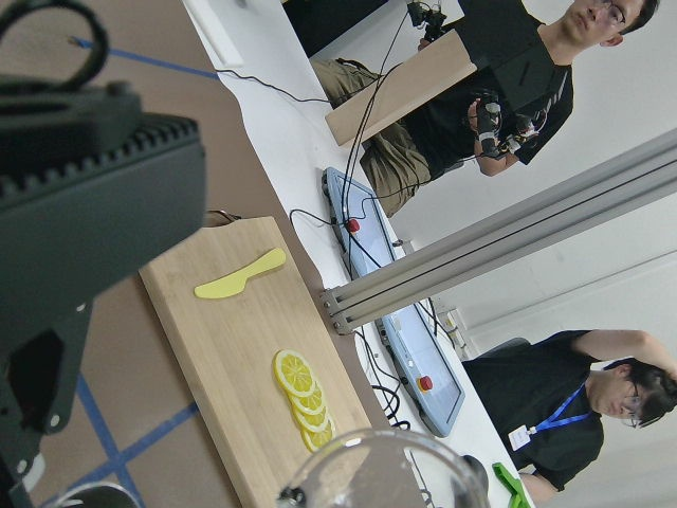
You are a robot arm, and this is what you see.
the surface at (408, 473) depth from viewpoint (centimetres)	25.7
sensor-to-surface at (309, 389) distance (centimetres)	55.3
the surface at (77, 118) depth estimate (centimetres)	8.9
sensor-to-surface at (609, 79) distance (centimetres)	215.3
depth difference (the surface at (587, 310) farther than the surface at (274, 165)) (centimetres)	137.3
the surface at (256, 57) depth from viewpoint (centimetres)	113.9
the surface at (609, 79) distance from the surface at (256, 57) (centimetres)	174.4
